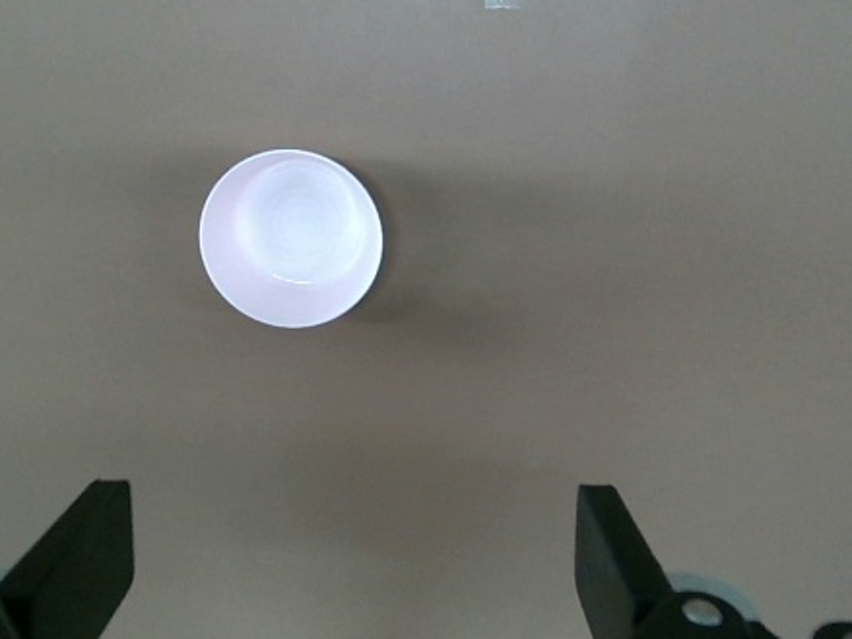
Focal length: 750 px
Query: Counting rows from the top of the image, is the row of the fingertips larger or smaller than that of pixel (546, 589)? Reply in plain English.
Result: The row number is smaller for the fingertips.
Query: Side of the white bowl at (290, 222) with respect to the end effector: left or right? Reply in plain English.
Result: To center on the white bowl at (290, 222), the arm must translate left.
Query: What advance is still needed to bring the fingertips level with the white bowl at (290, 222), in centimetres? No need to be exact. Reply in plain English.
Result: Measured along the approach axis, the fingertips are short of the white bowl at (290, 222) by 37 centimetres.
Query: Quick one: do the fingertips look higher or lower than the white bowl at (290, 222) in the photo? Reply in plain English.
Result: In the photo, the fingertips appear lower than the white bowl at (290, 222).
